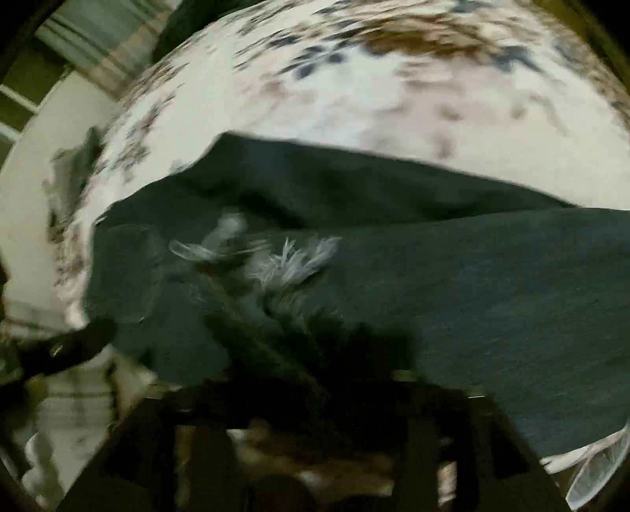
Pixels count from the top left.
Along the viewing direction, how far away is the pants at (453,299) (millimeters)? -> 128 millimeters
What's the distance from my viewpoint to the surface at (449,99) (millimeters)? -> 150 millimeters
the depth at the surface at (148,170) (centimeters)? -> 30.7 centimeters
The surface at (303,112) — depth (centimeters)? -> 20.5 centimeters
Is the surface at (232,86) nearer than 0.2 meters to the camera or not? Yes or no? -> no
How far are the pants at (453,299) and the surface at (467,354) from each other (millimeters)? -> 36 millimeters
